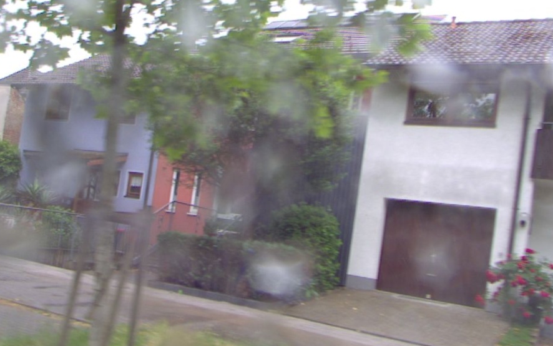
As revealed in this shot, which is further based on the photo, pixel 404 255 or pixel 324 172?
pixel 404 255

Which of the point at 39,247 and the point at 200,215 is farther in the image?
the point at 200,215

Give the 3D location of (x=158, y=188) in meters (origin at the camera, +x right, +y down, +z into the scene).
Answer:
(-4.06, 0.49, 20.74)

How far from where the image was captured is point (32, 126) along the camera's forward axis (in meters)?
23.9

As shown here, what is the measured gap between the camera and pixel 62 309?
8445mm

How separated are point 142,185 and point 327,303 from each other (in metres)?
10.2

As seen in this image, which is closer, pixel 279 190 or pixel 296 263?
pixel 296 263

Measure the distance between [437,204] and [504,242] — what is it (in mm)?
1652

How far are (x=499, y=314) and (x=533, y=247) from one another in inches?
81.1

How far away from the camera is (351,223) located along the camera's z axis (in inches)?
595

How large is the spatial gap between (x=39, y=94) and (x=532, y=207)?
60.0ft

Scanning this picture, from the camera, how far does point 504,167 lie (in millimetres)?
13898

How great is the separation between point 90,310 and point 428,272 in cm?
858

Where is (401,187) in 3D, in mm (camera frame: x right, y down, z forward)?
(2858, 354, 14798)

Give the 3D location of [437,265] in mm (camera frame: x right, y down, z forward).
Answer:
(3648, 2059, 14455)

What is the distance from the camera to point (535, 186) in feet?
45.9

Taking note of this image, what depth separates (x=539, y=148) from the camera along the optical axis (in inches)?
535

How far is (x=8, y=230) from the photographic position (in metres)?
17.1

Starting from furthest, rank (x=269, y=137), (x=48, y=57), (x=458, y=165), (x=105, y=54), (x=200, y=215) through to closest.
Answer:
1. (x=200, y=215)
2. (x=458, y=165)
3. (x=269, y=137)
4. (x=48, y=57)
5. (x=105, y=54)

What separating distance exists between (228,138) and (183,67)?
645 centimetres

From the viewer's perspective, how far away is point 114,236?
5305mm

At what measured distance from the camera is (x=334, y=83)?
5708mm

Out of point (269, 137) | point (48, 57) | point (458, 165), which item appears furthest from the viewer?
point (458, 165)
